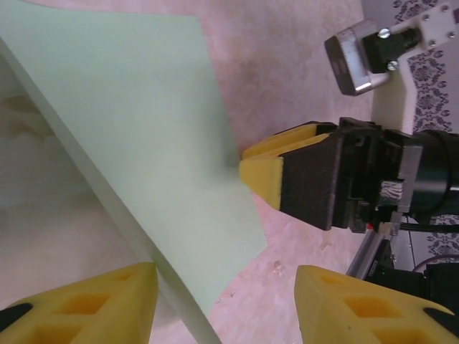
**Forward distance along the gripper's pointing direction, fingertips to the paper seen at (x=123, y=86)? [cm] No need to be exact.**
About 9 cm

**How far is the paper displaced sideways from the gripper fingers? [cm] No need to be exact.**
6 cm left

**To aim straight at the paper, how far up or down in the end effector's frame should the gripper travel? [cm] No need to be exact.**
5 cm up

